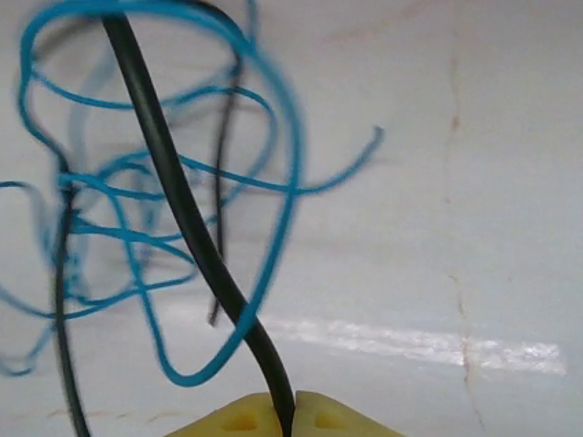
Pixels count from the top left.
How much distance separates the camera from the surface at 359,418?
81 millimeters
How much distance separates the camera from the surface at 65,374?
214 millimeters
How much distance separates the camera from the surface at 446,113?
159 millimeters
